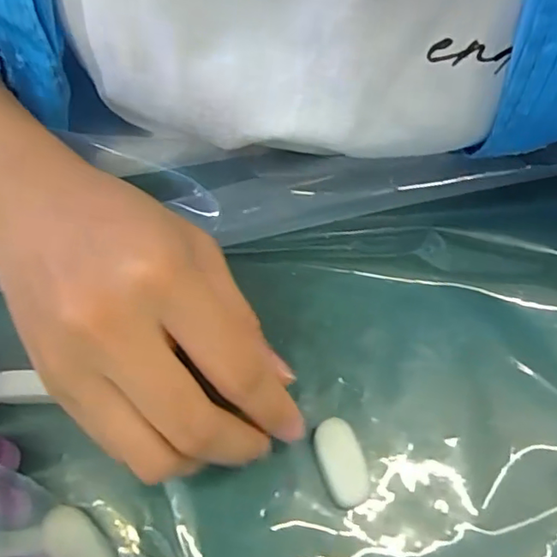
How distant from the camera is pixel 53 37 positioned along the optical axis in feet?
0.772

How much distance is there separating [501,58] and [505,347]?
124 millimetres

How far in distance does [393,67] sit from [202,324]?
109 millimetres

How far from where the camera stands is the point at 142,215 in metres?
0.188

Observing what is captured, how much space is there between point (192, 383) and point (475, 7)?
0.486ft

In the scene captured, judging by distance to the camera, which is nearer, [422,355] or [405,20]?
[405,20]

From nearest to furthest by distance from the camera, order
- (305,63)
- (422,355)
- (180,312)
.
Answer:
1. (180,312)
2. (305,63)
3. (422,355)

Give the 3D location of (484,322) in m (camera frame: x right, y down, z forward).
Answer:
(0.093, 0.020, 0.256)

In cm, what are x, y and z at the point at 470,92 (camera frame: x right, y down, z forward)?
(6.7, -6.5, 19.9)

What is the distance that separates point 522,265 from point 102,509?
20.9 cm

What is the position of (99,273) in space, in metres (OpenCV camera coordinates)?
(-0.055, -0.001, 0.173)

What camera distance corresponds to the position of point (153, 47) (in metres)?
0.206

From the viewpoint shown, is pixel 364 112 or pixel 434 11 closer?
pixel 434 11

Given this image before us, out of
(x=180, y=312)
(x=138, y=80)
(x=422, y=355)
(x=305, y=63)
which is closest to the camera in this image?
(x=180, y=312)

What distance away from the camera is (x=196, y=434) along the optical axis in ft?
0.586

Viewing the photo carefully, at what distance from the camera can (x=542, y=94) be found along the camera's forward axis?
0.188 metres

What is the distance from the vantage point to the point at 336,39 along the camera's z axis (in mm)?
189

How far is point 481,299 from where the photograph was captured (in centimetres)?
26.0

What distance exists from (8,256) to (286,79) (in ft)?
0.390

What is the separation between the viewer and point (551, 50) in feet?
0.569

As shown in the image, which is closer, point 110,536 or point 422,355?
point 110,536

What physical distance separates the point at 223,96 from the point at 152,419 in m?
0.119

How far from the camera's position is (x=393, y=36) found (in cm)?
18.6
